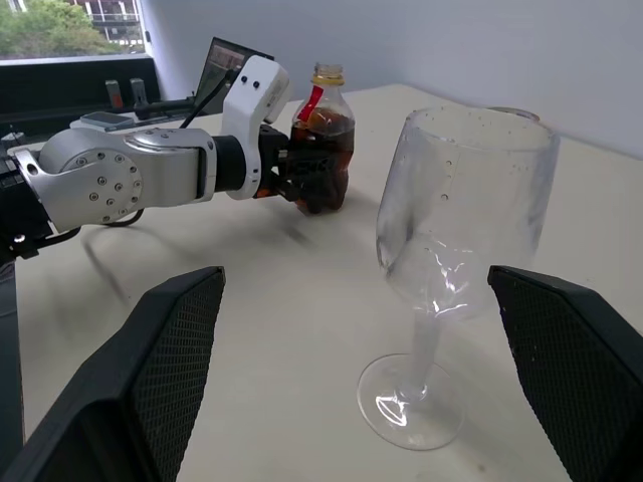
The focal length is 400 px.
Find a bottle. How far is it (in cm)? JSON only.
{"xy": [323, 135], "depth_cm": 39.0}
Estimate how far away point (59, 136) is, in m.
0.283
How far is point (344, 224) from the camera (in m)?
0.427
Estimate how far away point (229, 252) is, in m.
0.381
